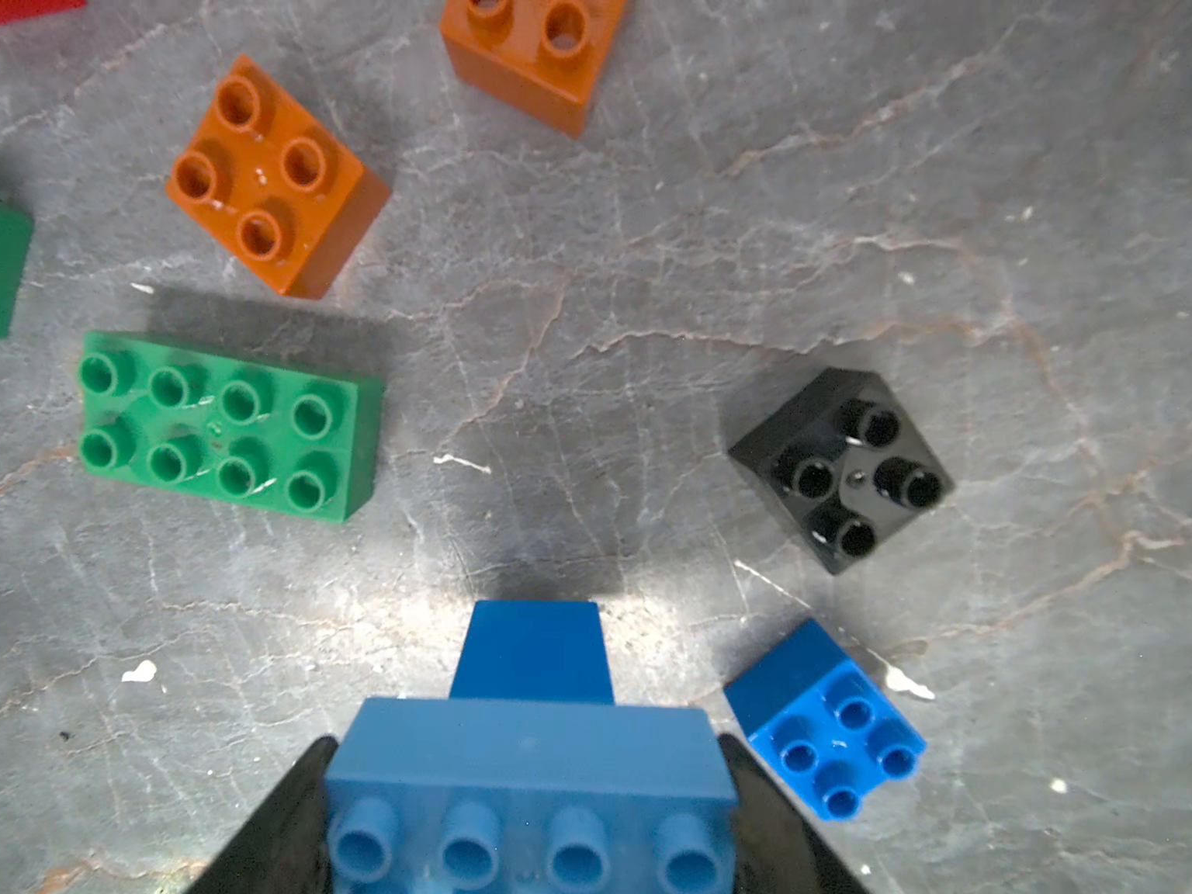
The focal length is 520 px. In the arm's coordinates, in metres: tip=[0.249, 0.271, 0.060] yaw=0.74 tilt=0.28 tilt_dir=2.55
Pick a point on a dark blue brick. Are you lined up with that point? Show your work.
Dark blue brick: pixel (533, 653)
Going straight down, the gripper lands at: (528, 760)
Offset right in the picture: about 0.000 m
Offset up in the picture: about 0.008 m
Picture right, in the arm's axes = (cos(yaw), sin(yaw)) = (cos(0.74), sin(0.74)) = (0.738, 0.674)
Picture up, in the arm's axes = (-sin(yaw), cos(yaw)) = (-0.674, 0.738)
Move = offset right * picture right + offset up * picture up = 0.000 * (0.738, 0.674) + 0.008 * (-0.674, 0.738) = (-0.005, 0.006) m
New position = tip + move = (0.249, 0.271) + (-0.005, 0.006) = (0.244, 0.277) m
Distance to move = sqrt((-0.005)^2 + 0.006^2) = 0.008 m
Lined up (within 0.02 m)? 0.008 < 0.02, so yes
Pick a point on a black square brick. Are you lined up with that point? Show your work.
Black square brick: pixel (845, 472)
Going straight down, the gripper lands at: (528, 760)
Offset right in the picture: about 0.067 m
Offset up in the picture: about 0.044 m
Picture right, in the arm's axes = (cos(yaw), sin(yaw)) = (cos(0.74), sin(0.74)) = (0.738, 0.674)
Picture up, in the arm's axes = (-sin(yaw), cos(yaw)) = (-0.674, 0.738)
Move = offset right * picture right + offset up * picture up = 0.067 * (0.738, 0.674) + 0.044 * (-0.674, 0.738) = (0.020, 0.078) m
New position = tip + move = (0.249, 0.271) + (0.020, 0.078) = (0.269, 0.349) m
Distance to move = sqrt(0.020^2 + 0.078^2) = 0.081 m
Lined up (within 0.02 m)? 0.081 >= 0.02, so no
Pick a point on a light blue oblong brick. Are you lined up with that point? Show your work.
Light blue oblong brick: pixel (530, 749)
Going straight down, the gripper lands at: (528, 760)
Offset right in the picture: about 0.001 m
Offset up in the picture: about 0.010 m
Picture right, in the arm's axes = (cos(yaw), sin(yaw)) = (cos(0.74), sin(0.74)) = (0.738, 0.674)
Picture up, in the arm's axes = (-sin(yaw), cos(yaw)) = (-0.674, 0.738)
Move = offset right * picture right + offset up * picture up = 0.001 * (0.738, 0.674) + 0.010 * (-0.674, 0.738) = (-0.006, 0.008) m
New position = tip + move = (0.249, 0.271) + (-0.006, 0.008) = (0.243, 0.279) m
Distance to move = sqrt((-0.006)^2 + 0.008^2) = 0.010 m
Lined up (within 0.02 m)? 0.010 < 0.02, so yes
